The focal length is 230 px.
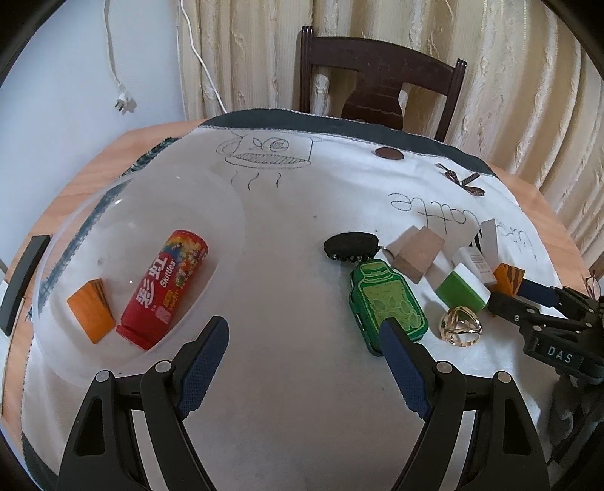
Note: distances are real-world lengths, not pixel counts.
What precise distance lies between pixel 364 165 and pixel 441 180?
0.119 metres

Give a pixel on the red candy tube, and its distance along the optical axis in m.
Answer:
[164,289], 0.126 m

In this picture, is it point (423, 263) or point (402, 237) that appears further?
point (402, 237)

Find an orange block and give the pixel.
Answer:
[90, 315]

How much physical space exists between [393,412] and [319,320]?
0.079m

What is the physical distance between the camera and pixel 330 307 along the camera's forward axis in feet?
0.509

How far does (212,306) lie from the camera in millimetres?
150

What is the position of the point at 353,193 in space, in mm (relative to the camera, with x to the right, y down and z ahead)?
(54, -66, 237)

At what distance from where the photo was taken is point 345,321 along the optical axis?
0.488ft

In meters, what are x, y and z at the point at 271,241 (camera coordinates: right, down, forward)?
(-0.025, -0.012, 0.190)

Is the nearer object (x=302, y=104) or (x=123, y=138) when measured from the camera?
(x=123, y=138)

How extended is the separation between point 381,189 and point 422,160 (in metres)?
0.137

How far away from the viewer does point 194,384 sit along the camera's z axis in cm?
6.7

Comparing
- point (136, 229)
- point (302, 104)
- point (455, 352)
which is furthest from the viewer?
point (302, 104)

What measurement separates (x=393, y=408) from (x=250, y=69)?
0.730 m

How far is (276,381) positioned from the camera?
122 mm

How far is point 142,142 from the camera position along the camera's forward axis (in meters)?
0.345

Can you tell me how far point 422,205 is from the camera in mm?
238

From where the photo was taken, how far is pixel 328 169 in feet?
0.870
